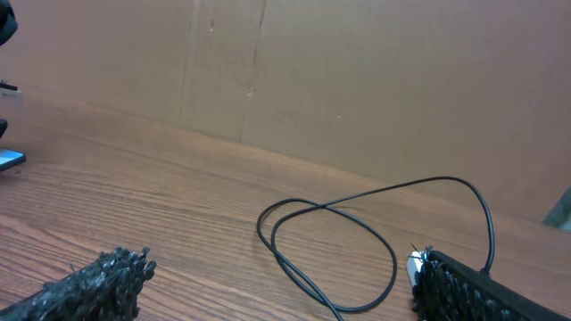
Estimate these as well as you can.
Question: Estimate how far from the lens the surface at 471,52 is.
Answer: 52.2 centimeters

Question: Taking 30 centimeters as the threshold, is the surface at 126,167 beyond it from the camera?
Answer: Yep

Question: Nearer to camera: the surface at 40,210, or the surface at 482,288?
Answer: The surface at 482,288

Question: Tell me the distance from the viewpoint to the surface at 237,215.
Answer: 41.6 centimeters

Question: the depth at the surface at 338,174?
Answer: 61.1 centimeters

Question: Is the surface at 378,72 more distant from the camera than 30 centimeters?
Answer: Yep

